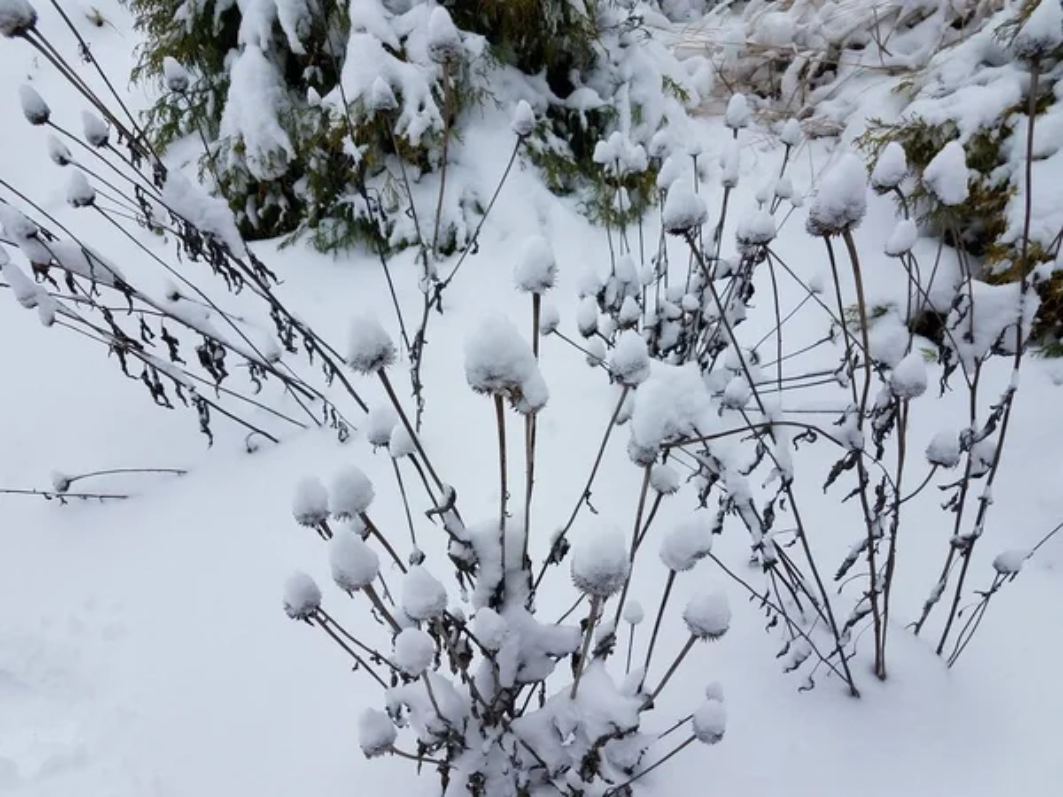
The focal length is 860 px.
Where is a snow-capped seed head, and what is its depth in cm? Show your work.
Location: (500, 360)
Edges: (482, 323), (518, 401)
Size in the image = sqrt((518 - 482)^2 + (401 - 323)^2) = 86 px
Actual size: about 5.6 cm
Distance = focal length * actual size / size in the image = 860 * 5.6 / 86 = 56.0 cm
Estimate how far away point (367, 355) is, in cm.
65.6
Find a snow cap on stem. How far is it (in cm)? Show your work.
Location: (840, 199)
Edges: (822, 234), (858, 158)
Size in the image = sqrt((858 - 822)^2 + (234 - 158)^2) = 84 px
Actual size: about 6.2 cm
Distance = focal length * actual size / size in the image = 860 * 6.2 / 84 = 63.5 cm
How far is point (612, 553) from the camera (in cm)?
59.6
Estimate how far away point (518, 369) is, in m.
0.57
